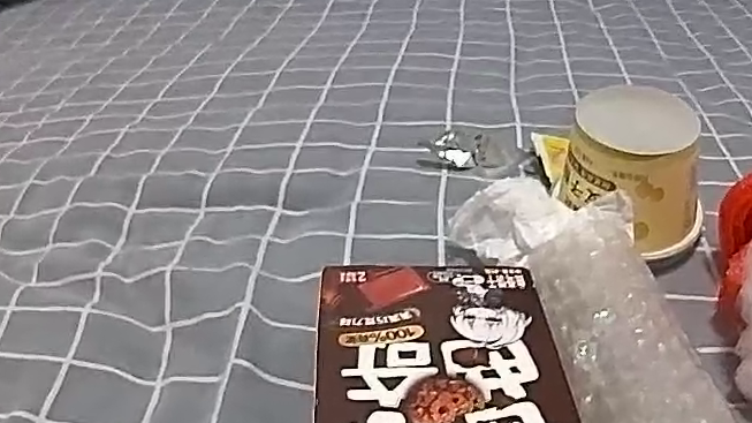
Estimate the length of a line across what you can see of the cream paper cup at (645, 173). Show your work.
True size ≈ 6.5 cm
Edge pixels: (569, 156), (695, 185)
Size in pixels = √((695 - 569)² + (185 - 156)²) = 129 px
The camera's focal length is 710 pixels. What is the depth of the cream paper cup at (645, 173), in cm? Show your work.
Depth = focal length × true size / size in pixels = 710 × 6.5 / 129 = 35.8 cm
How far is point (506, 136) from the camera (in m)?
0.477
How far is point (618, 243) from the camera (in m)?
0.315
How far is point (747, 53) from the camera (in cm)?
65.5
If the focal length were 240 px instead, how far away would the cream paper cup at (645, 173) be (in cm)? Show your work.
Depth = focal length × true size / size in pixels = 240 × 6.5 / 129 = 12.1 cm
